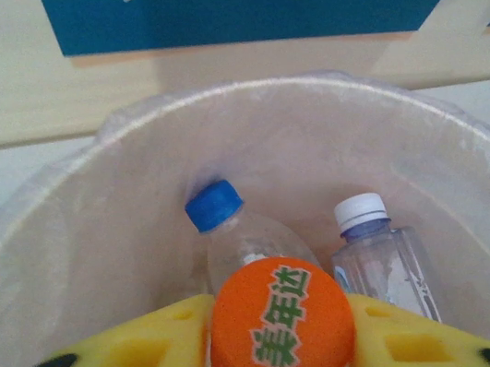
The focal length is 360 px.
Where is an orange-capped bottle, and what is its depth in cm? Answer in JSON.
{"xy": [281, 327], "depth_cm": 7.5}
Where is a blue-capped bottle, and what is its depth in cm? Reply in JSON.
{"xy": [214, 205], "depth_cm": 20.1}
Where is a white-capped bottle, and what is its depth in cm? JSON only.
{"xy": [383, 254], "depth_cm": 20.3}
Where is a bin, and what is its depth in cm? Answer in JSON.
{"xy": [88, 235], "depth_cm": 13.3}
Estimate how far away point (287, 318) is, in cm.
7.7
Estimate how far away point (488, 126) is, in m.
0.179
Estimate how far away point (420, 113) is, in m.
0.174
